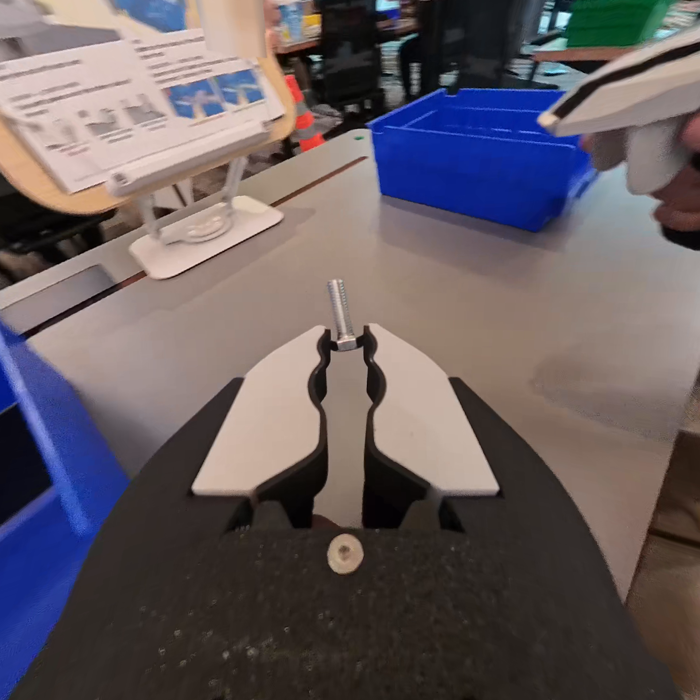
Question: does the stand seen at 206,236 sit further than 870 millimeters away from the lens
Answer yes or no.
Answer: No

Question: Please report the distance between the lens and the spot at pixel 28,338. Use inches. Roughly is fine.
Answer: The distance between the lens and the spot at pixel 28,338 is 14 inches.

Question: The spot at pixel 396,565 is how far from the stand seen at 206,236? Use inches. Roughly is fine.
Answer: A straight line from the stand seen at 206,236 to the spot at pixel 396,565 would be 21 inches long.

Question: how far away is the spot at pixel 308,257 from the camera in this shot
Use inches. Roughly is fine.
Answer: The spot at pixel 308,257 sits 16 inches from the camera.

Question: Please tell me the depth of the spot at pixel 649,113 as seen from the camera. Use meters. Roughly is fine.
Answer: Seen from the camera, the spot at pixel 649,113 lies at a depth of 0.14 meters.

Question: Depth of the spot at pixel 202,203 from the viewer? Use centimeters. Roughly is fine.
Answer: The camera sees the spot at pixel 202,203 at a depth of 58 centimeters.

